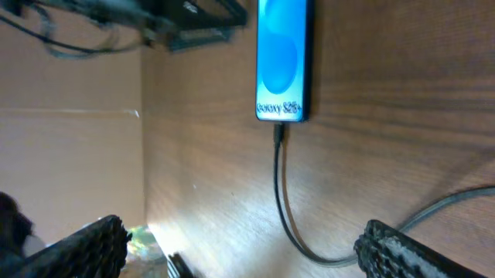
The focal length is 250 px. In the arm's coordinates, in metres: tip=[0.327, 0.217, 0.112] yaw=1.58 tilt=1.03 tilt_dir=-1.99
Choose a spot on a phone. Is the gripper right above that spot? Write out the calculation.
Phone: at (286, 18)
Spot straight below the gripper: (402, 186)
Error right in the image ≈ -0.102 m
Error up in the image ≈ 0.137 m
Image right, in the arm's axes = (cos(yaw), sin(yaw)) = (cos(1.58), sin(1.58)) = (-0.009, 1.000)
Image up, in the arm's axes = (-sin(yaw), cos(yaw)) = (-1.000, -0.009)
Move = error right × image right + error up × image up = -0.102 × (-0.009, 1.000) + 0.137 × (-1.000, -0.009) = (-0.136, -0.103) m
New position = tip + move = (0.327, 0.217) + (-0.136, -0.103) = (0.191, 0.114) m
Length of the move = √((-0.136)² + (-0.103)²) = 0.171 m
Lined up (within 0.02 m)? 0.171 ≥ 0.02, so no
